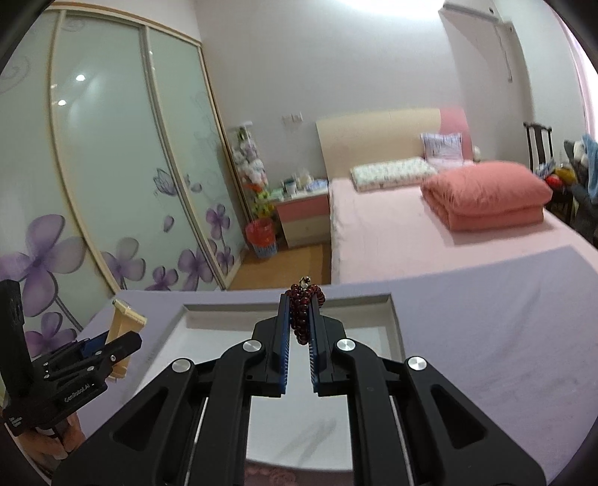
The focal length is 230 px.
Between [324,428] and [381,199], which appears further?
[381,199]

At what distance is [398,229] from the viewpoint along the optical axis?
41.74 inches

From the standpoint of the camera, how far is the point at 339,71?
1.608 meters

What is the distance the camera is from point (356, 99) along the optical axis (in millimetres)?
1708

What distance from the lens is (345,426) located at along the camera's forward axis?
0.159 metres

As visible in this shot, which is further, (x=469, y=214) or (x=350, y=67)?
(x=350, y=67)

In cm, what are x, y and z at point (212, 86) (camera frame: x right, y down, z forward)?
(-84.3, -154.1, 177.3)

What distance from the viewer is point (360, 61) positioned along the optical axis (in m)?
1.527

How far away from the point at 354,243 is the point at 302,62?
5.663 feet

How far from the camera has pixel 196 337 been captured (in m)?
0.310

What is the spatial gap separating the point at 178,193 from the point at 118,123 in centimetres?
64.6

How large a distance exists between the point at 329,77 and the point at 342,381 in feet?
7.215

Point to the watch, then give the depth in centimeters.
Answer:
(125, 329), 14.6 centimeters

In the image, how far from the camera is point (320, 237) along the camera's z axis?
1.997 m

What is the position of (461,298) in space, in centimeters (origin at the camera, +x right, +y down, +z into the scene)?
(22.2, 7.7, 25.1)

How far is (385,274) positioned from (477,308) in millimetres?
598

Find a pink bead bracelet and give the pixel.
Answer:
(277, 475)

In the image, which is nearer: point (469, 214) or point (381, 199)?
point (469, 214)

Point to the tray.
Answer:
(396, 329)

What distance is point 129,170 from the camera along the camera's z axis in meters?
0.957

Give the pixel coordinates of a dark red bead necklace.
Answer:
(303, 310)
